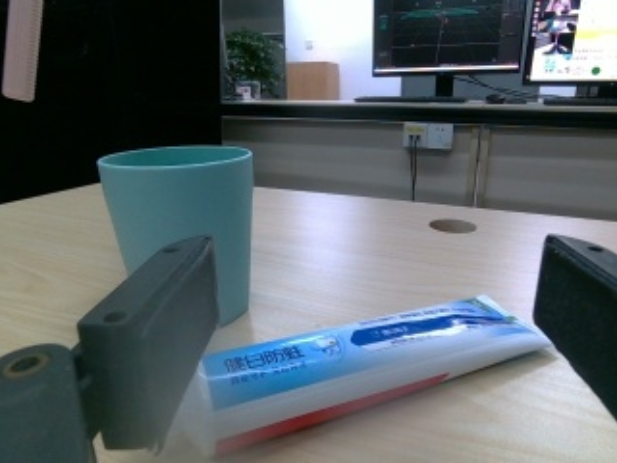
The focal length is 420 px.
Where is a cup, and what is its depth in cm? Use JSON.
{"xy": [178, 188], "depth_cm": 21.1}
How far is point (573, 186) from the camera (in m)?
1.359
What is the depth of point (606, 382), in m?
0.076
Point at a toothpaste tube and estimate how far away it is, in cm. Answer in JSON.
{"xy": [274, 386], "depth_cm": 16.1}
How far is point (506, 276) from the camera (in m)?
0.324
